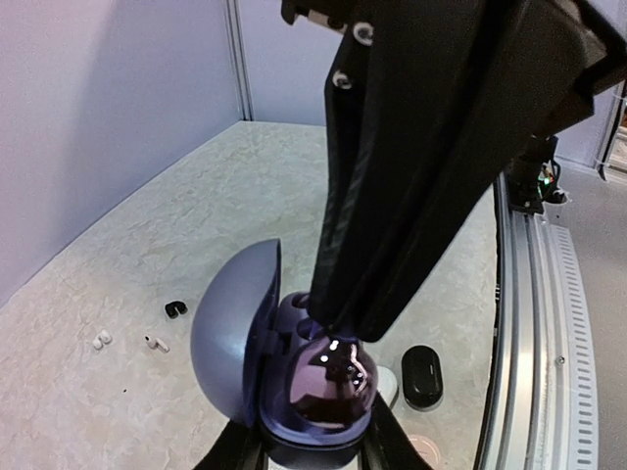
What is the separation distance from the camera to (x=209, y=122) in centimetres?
86.4

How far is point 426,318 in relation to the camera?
364mm

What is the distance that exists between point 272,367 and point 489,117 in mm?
70

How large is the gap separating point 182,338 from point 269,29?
82.8cm

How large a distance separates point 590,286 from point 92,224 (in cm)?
89.3

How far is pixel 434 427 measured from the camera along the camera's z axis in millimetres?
260

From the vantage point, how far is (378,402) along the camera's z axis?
8.2cm

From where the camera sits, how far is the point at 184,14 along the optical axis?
0.669 meters

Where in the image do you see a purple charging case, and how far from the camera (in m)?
(318,392), 0.063 m

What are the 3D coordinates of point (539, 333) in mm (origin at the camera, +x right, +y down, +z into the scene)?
(273, 124, 321)

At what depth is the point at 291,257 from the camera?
0.465 m

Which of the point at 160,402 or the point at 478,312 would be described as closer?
the point at 160,402

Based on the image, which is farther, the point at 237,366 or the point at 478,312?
the point at 478,312

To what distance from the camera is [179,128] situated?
769 mm

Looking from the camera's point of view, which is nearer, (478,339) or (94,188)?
(478,339)

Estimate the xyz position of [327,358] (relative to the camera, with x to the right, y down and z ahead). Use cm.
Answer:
(0.3, 2.6, 6.3)

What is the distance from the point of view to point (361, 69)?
8.4 cm

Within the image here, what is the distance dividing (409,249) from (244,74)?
1022mm
